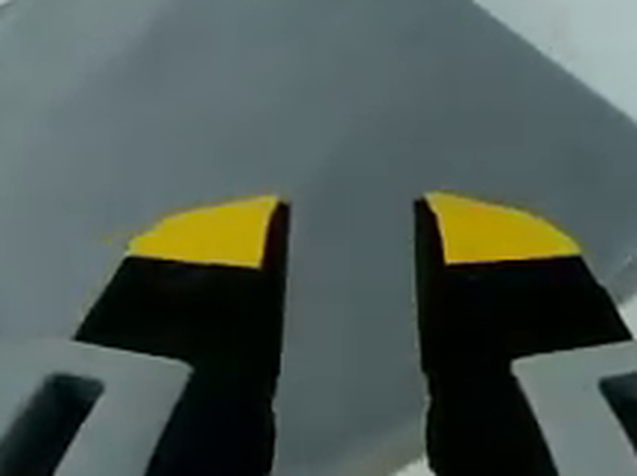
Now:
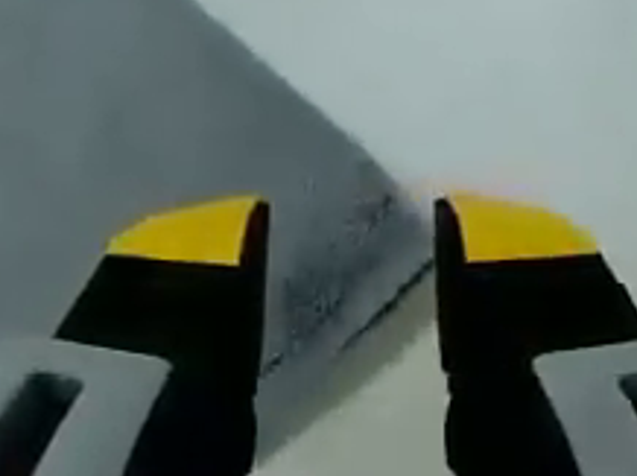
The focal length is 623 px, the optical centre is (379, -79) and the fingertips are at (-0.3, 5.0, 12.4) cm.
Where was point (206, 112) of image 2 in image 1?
[547, 138]
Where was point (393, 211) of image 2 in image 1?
out of view
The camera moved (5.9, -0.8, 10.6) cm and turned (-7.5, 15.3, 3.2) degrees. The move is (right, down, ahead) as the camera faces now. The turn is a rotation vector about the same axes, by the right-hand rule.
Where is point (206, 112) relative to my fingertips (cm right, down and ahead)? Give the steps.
In image 1: (547, 138)
Lens distortion: too large to triangulate
Depth by eye ≈ 17.9 cm
Right of the camera ≈ -5.3 cm
Down from the camera ≈ 5.8 cm
From the fingertips = (right, down, depth) - fingertips = (-5.3, 5.8, 17.9) - (-0.3, 5.0, 12.4) = (-5.0, 0.8, 5.5) cm
Would closing now pinch that exact spot? no
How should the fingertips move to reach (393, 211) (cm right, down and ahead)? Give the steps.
In image 1: out of view, so can't triangulate
Depth by eye ≈ 15.5 cm
Right of the camera ≈ 0.4 cm
Down from the camera ≈ 7.8 cm
From the fingertips = (right, down, depth) - fingertips = (0.4, 7.8, 15.5) - (-0.3, 5.0, 12.4) = (0.7, 2.8, 3.1) cm
Would closing now pinch that exact spot? no
